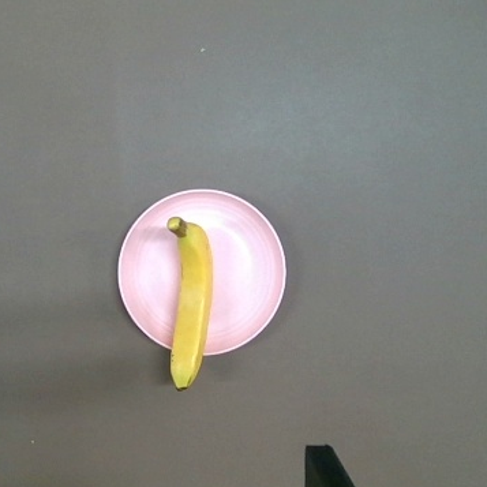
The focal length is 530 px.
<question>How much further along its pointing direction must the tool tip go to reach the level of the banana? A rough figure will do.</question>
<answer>~42 centimetres</answer>
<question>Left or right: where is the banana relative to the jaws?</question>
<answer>right</answer>
